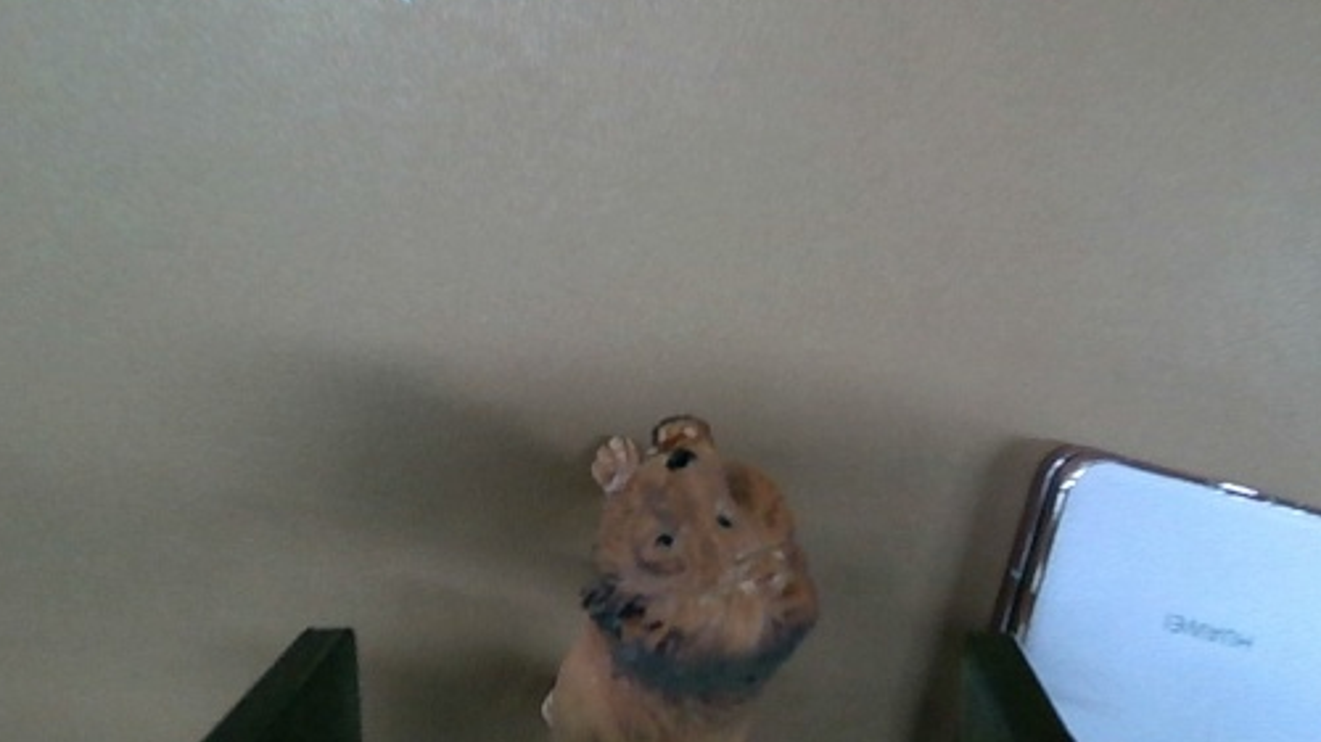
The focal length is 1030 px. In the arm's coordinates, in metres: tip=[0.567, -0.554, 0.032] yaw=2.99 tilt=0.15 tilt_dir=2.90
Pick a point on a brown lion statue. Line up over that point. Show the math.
Brown lion statue: at (680, 640)
Where the gripper would land: (662, 654)
Offset right in the picture ≈ 0.001 m
Offset up in the picture ≈ 0.014 m
Picture right, in the arm's axes = (cos(yaw), sin(yaw)) = (cos(2.99), sin(2.99)) = (-0.989, 0.151)
Picture up, in the arm's axes = (-sin(yaw), cos(yaw)) = (-0.151, -0.989)
Move = offset right · picture right + offset up · picture up = 0.001 · (-0.989, 0.151) + 0.014 · (-0.151, -0.989) = (-0.003, -0.014) m
Goal = tip + move = (0.567, -0.554) + (-0.003, -0.014) = (0.564, -0.568) m
Distance to move = √((-0.003)² + (-0.014)²) = 0.014 m
Already lined up (within 0.02 m)? 0.014 < 0.02, so yes
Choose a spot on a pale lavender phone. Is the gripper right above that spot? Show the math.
Pale lavender phone: at (1195, 640)
Where the gripper would land: (662, 654)
Offset right in the picture ≈ 0.107 m
Offset up in the picture ≈ -0.017 m
Picture right, in the arm's axes = (cos(yaw), sin(yaw)) = (cos(2.99), sin(2.99)) = (-0.989, 0.151)
Picture up, in the arm's axes = (-sin(yaw), cos(yaw)) = (-0.151, -0.989)
Move = offset right · picture right + offset up · picture up = 0.107 · (-0.989, 0.151) + (-0.017) · (-0.151, -0.989) = (-0.103, 0.033) m
Goal = tip + move = (0.567, -0.554) + (-0.103, 0.033) = (0.464, -0.521) m
Distance to move = √((-0.103)² + 0.033²) = 0.108 m
Lined up (within 0.02 m)? 0.108 ≥ 0.02, so no
